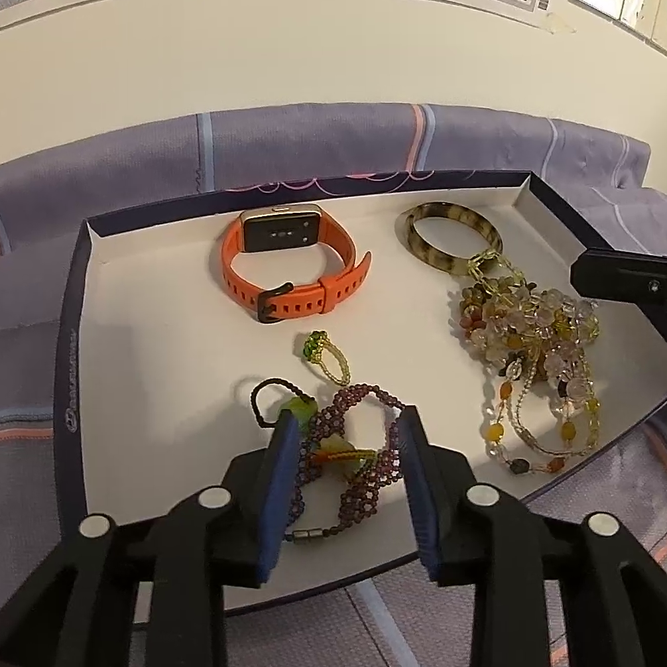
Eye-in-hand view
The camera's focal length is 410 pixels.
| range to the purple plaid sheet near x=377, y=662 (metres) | 0.098 |
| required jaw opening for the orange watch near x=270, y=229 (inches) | 2.6 |
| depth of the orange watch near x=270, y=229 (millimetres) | 205 |
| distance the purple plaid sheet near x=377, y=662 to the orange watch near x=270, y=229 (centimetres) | 19.8 |
